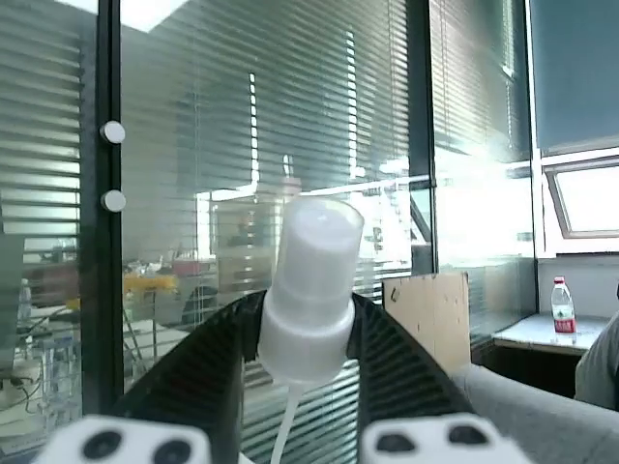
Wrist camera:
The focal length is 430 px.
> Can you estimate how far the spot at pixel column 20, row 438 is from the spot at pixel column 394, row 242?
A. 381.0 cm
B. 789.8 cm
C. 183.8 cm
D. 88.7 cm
D. 88.7 cm
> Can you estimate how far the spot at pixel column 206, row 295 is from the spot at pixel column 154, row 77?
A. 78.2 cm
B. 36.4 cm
B. 36.4 cm
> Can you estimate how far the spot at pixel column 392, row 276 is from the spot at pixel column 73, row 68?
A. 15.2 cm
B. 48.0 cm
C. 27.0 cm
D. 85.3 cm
D. 85.3 cm
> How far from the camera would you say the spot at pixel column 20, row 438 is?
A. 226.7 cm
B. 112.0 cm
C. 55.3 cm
C. 55.3 cm
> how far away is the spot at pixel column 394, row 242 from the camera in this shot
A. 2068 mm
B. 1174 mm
B. 1174 mm
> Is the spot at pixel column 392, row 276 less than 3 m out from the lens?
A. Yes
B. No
A. Yes
